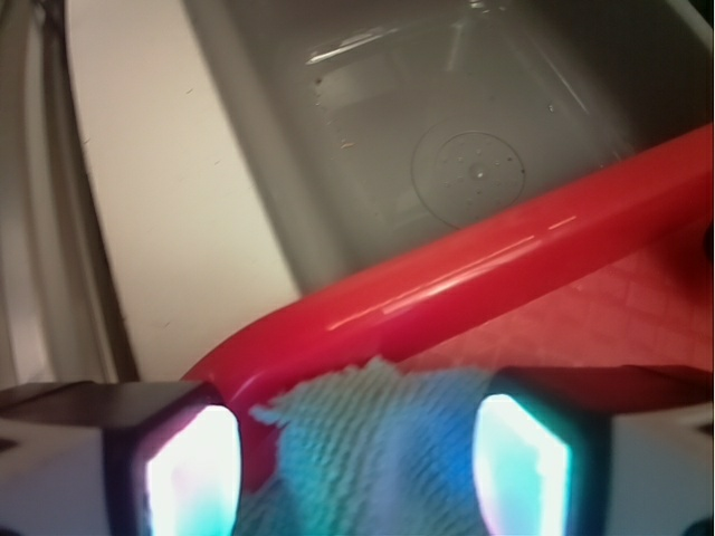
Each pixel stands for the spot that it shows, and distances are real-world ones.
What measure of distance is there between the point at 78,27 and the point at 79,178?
54mm

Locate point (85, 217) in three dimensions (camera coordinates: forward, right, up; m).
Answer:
(0.089, -0.064, 0.014)

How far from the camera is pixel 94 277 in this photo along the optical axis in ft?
0.278

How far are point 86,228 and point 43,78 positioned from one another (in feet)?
0.162

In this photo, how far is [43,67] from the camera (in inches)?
3.78

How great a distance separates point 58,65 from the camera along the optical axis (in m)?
0.100

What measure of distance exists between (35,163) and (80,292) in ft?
0.114

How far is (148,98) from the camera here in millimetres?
96

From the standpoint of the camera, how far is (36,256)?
0.076m

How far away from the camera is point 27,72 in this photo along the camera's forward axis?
0.092 metres

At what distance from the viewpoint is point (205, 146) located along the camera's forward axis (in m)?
0.094

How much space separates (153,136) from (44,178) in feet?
0.093

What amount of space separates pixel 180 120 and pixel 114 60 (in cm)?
3.1

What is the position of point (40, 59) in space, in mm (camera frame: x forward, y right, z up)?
(96, -87, 62)

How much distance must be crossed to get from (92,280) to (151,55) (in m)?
0.066

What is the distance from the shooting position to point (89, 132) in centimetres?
9.4

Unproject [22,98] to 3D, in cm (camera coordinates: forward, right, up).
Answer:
(8.9, -8.5, 4.7)

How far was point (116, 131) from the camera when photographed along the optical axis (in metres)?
0.094
